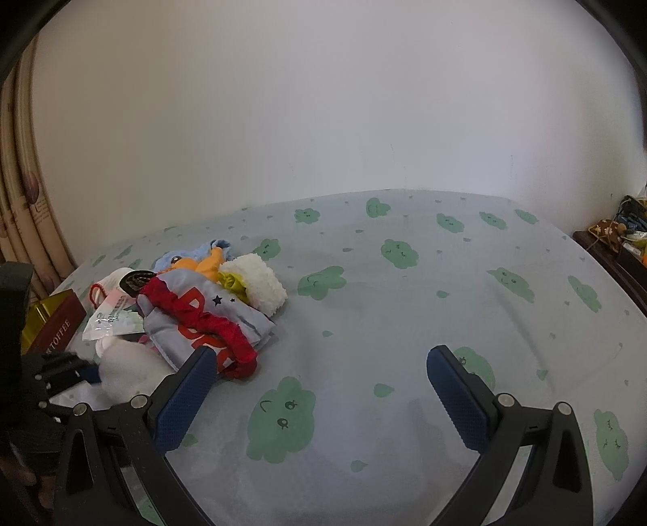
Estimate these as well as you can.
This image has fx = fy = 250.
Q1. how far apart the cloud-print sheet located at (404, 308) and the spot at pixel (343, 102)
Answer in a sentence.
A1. The distance separating the cloud-print sheet located at (404, 308) and the spot at pixel (343, 102) is roughly 40.2 cm.

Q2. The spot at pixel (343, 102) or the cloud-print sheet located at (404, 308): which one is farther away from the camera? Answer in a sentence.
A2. From the camera's viewpoint, the farther of the spot at pixel (343, 102) and the cloud-print sheet located at (404, 308) is the spot at pixel (343, 102).

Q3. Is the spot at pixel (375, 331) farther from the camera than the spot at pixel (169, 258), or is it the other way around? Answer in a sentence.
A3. Of the spot at pixel (375, 331) and the spot at pixel (169, 258), the one sitting further away is the spot at pixel (169, 258).

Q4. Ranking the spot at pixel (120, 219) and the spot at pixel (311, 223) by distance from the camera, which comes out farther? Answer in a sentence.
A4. Of the spot at pixel (120, 219) and the spot at pixel (311, 223), the one farther from the camera is the spot at pixel (120, 219).

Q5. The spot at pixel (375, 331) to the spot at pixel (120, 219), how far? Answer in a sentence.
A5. The distance separating the spot at pixel (375, 331) and the spot at pixel (120, 219) is roughly 72.9 cm.

